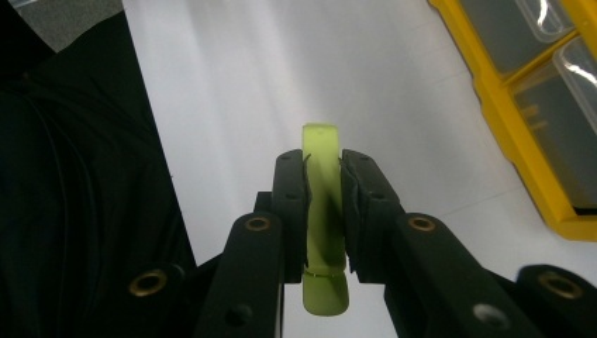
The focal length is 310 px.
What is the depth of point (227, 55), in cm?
31.7
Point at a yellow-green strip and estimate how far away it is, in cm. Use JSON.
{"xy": [324, 211], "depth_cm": 9.1}
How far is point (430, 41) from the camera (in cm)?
30.4
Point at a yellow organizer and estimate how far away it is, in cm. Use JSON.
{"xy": [525, 175], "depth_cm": 26.0}
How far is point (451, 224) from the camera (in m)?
0.27
